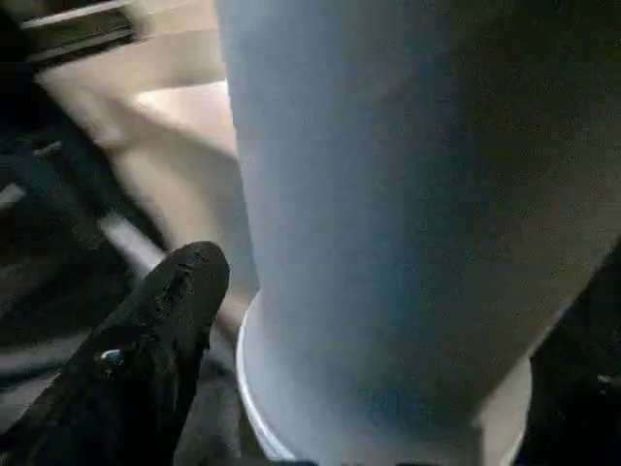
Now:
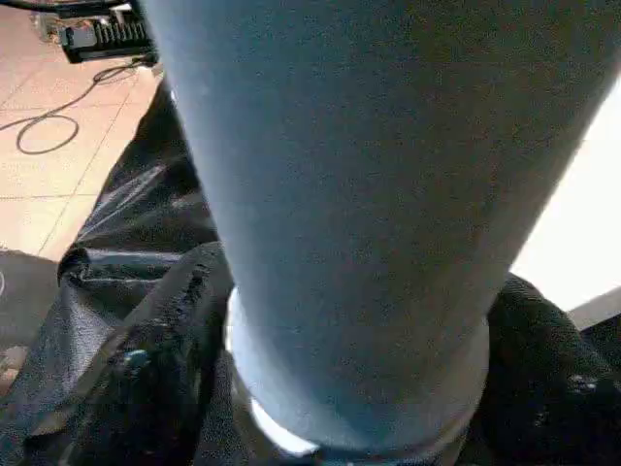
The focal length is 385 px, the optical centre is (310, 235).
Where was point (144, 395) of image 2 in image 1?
on the gripper
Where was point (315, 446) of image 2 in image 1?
out of view
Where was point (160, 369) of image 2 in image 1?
on the gripper
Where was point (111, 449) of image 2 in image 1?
on the gripper
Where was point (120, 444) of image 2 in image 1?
on the gripper
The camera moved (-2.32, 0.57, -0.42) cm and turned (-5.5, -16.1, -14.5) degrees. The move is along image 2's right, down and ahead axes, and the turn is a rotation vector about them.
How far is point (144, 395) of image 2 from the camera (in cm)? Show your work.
Match in image 1: it moves with the camera, so can't triangulate
Depth: about 6.1 cm
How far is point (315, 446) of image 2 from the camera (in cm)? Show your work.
Match in image 1: out of view, so can't triangulate
Depth: about 7.5 cm
